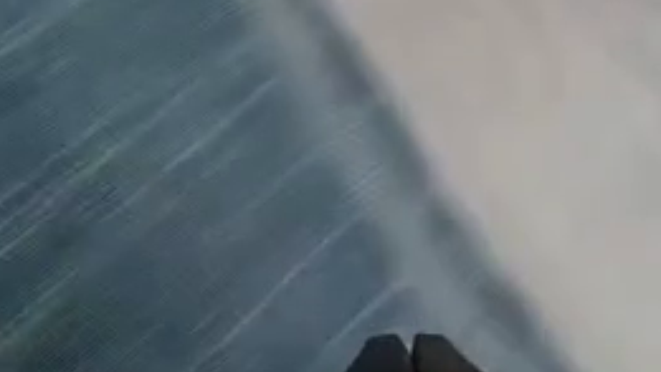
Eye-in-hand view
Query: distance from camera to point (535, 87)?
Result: Approx. 0.16 m.
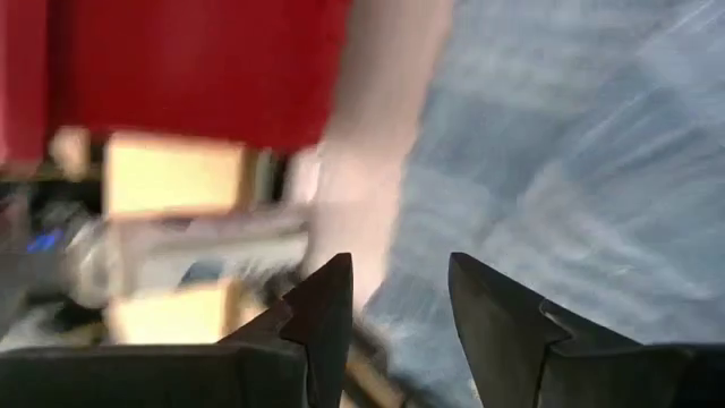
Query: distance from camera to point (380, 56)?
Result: Approx. 0.30 m.
